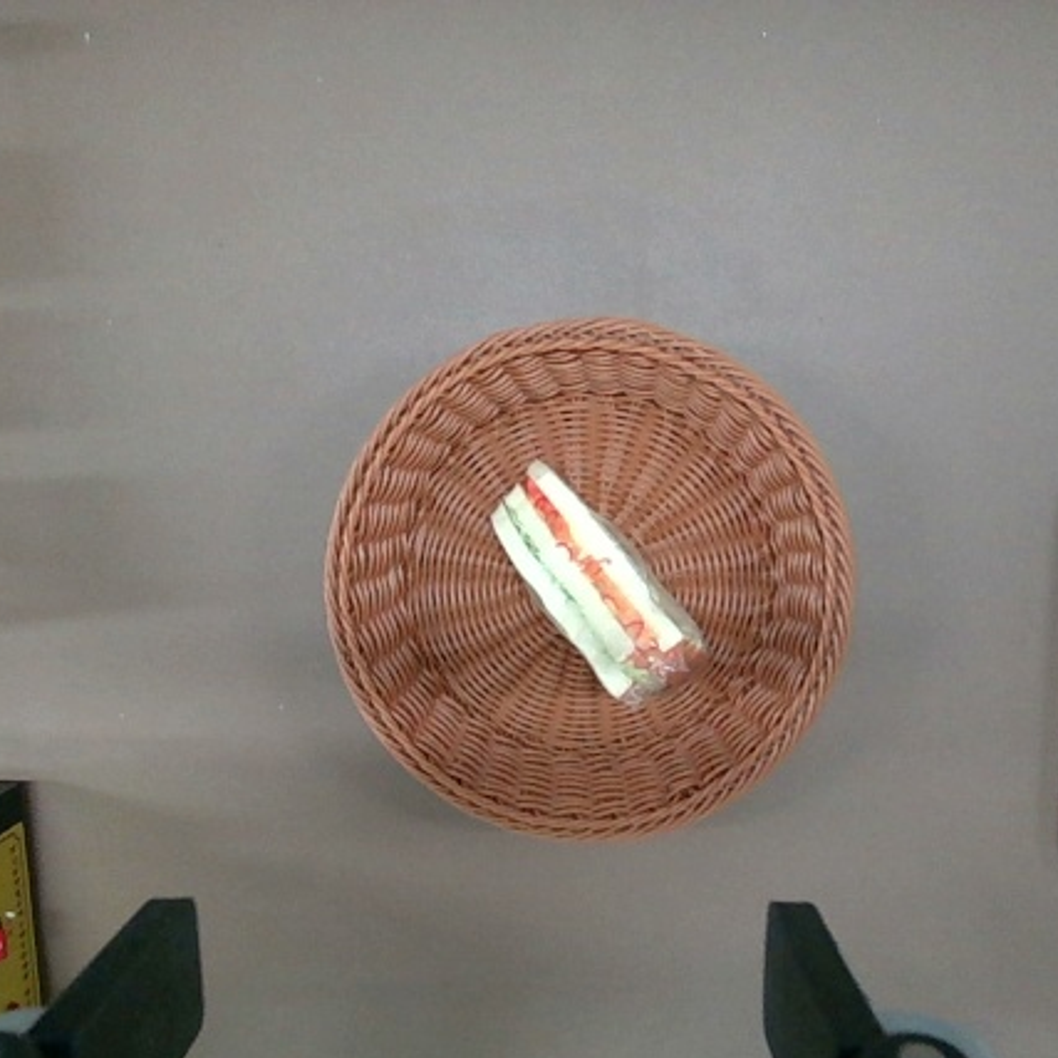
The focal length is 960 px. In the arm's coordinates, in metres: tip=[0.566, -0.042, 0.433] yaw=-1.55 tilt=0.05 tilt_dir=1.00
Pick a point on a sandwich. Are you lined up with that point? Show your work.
Sandwich: at (595, 583)
Where the gripper would land: (563, 619)
Offset right in the picture ≈ 0.016 m
Offset up in the picture ≈ 0.019 m
Picture right, in the arm's axes = (cos(yaw), sin(yaw)) = (cos(-1.55), sin(-1.55)) = (0.021, -1.000)
Picture up, in the arm's axes = (-sin(yaw), cos(yaw)) = (1.000, 0.021)
Move = offset right * picture right + offset up * picture up = 0.016 * (0.021, -1.000) + 0.019 * (1.000, 0.021) = (0.019, -0.016) m
Target = tip + move = (0.566, -0.042) + (0.019, -0.016) = (0.585, -0.058) m
Distance to move = sqrt(0.019^2 + (-0.016)^2) = 0.025 m
Lined up (within 0.02 m)? 0.025 >= 0.02, so no
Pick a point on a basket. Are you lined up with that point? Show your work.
Basket: at (410, 667)
Where the gripper would land: (563, 619)
Offset right in the picture ≈ -0.096 m
Offset up in the picture ≈ -0.040 m
Picture right, in the arm's axes = (cos(yaw), sin(yaw)) = (cos(-1.55), sin(-1.55)) = (0.021, -1.000)
Picture up, in the arm's axes = (-sin(yaw), cos(yaw)) = (1.000, 0.021)
Move = offset right * picture right + offset up * picture up = -0.096 * (0.021, -1.000) + (-0.040) * (1.000, 0.021) = (-0.042, 0.095) m
Target = tip + move = (0.566, -0.042) + (-0.042, 0.095) = (0.524, 0.053) m
Distance to move = sqrt((-0.042)^2 + 0.095^2) = 0.104 m
Lined up (within 0.02 m)? 0.104 >= 0.02, so no
